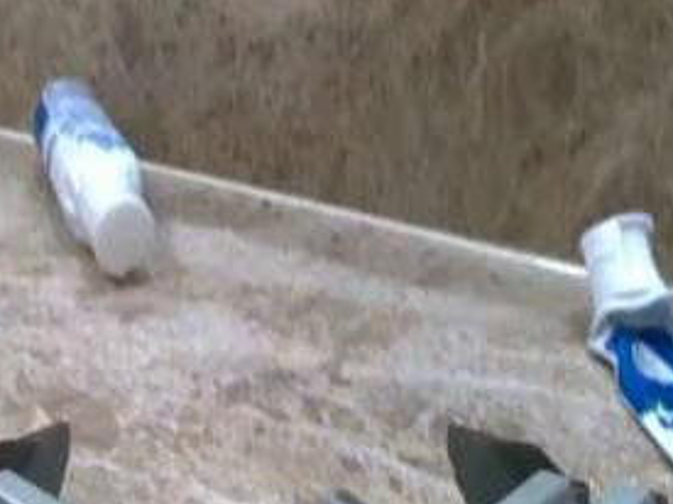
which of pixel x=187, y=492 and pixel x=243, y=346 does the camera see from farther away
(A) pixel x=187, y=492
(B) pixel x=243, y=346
(B)
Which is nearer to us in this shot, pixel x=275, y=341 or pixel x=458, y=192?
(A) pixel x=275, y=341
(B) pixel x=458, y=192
(A)
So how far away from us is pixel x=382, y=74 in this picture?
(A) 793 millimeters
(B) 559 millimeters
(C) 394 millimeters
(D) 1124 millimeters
(C)
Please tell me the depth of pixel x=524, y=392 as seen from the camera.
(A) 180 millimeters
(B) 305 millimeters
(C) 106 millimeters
(B)
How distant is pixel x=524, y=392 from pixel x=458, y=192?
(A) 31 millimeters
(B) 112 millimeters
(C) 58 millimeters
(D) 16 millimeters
(B)
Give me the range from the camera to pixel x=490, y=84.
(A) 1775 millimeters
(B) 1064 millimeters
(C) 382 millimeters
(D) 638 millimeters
(C)
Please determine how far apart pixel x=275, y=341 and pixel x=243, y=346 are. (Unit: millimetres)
13 millimeters
